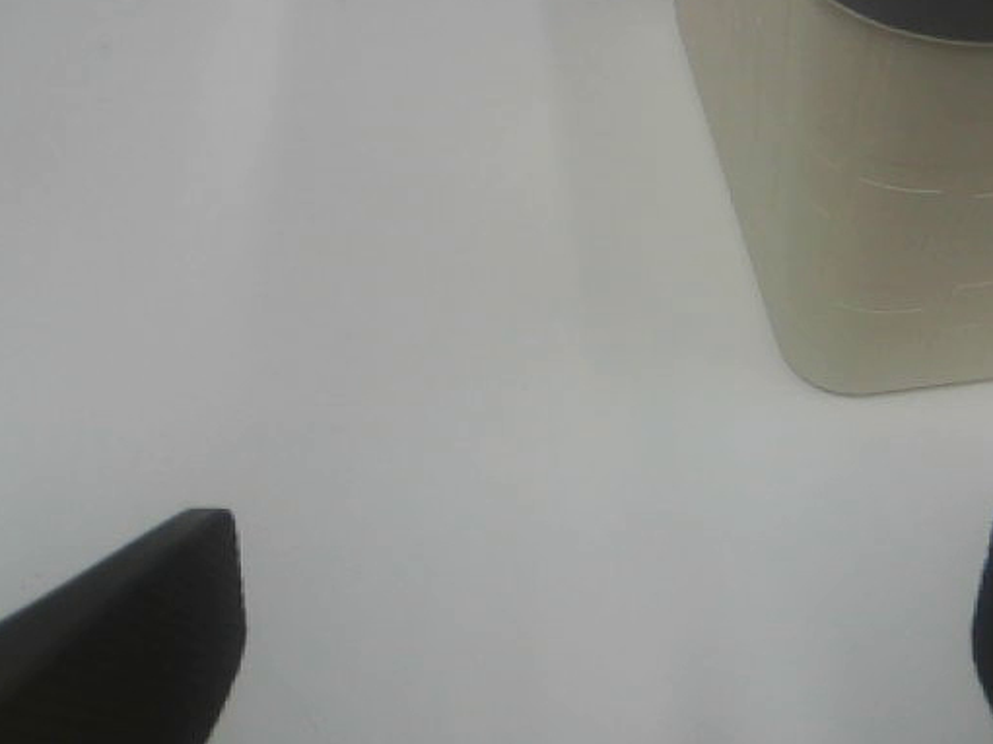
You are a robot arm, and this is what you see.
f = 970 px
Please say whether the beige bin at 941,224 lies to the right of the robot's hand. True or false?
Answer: true
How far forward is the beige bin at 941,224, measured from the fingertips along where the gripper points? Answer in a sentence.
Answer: The axial distance from the jaws to the beige bin at 941,224 is 8.5 in.
